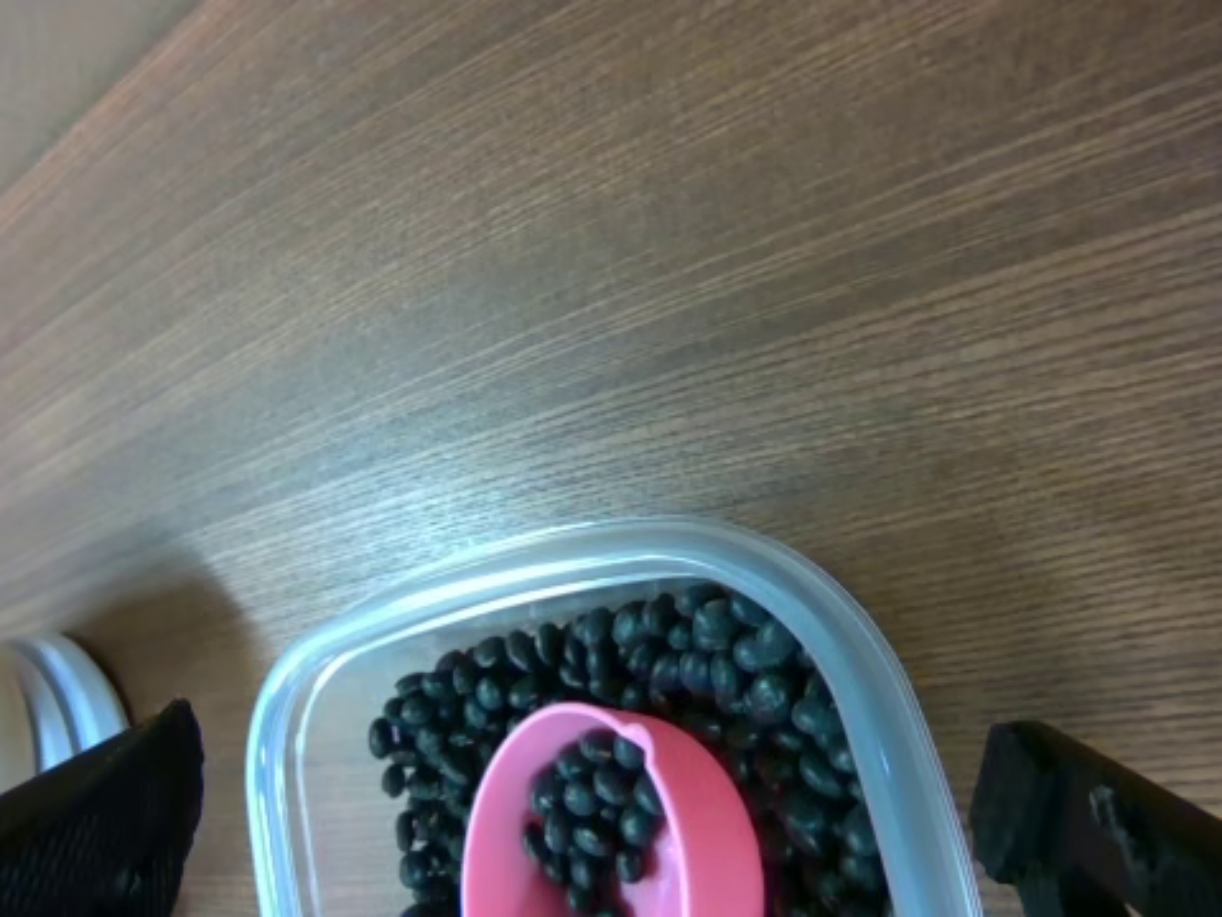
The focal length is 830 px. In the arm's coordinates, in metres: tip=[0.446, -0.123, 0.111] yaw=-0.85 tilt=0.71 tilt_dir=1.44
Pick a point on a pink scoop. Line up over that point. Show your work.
Pink scoop: pixel (703, 874)
Spot straight below the gripper: (797, 665)
Offset right in the image ≈ -0.015 m
Offset up in the image ≈ -0.039 m
Image right, in the arm's axes = (cos(yaw), sin(yaw)) = (cos(-0.85), sin(-0.85)) = (0.660, -0.751)
Image up, in the arm's axes = (-sin(yaw), cos(yaw)) = (0.751, 0.660)
Move = offset right · image right + offset up · image up = -0.015 · (0.660, -0.751) + (-0.039) · (0.751, 0.660) = (-0.039, -0.014) m
Target = tip + move = (0.446, -0.123) + (-0.039, -0.014) = (0.407, -0.137) m
Length of the move = √((-0.039)² + (-0.014)²) = 0.041 m
Lined up already (within 0.02 m)? 0.041 ≥ 0.02, so no
